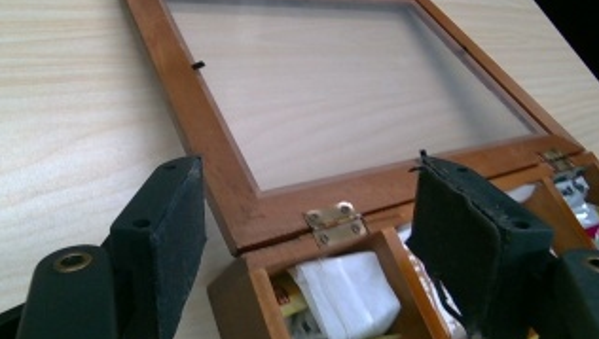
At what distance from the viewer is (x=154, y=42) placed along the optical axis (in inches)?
7.79

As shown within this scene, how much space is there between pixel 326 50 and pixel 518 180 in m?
0.152

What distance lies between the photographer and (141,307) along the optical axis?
0.229 ft

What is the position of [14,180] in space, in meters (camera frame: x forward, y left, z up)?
(0.166, 0.120, -0.005)

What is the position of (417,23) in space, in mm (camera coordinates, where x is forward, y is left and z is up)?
(354, -100, 124)

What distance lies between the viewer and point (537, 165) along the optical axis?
0.816 ft

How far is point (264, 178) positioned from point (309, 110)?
0.209 ft

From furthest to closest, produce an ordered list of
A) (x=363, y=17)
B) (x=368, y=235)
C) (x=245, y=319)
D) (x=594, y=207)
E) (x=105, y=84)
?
1. (x=363, y=17)
2. (x=594, y=207)
3. (x=105, y=84)
4. (x=368, y=235)
5. (x=245, y=319)

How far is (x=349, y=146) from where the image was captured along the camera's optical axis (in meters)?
0.261

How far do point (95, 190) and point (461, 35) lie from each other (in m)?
0.295

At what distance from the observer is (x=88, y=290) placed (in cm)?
5.8

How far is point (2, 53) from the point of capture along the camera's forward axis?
189 mm

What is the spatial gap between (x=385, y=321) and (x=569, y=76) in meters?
0.424

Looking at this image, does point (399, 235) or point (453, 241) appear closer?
point (453, 241)

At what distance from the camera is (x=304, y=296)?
0.156 metres

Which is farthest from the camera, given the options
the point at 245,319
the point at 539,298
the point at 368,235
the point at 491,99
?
the point at 491,99

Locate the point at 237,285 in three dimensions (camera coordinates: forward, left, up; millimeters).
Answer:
(149, 23, -42)

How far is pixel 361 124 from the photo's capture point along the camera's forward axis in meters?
0.275

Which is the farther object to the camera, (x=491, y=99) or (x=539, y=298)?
(x=491, y=99)

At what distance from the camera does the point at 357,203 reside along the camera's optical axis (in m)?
0.176

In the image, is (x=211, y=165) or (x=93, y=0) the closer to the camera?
(x=211, y=165)

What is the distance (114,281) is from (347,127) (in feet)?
0.708

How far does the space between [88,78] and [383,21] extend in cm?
24.4
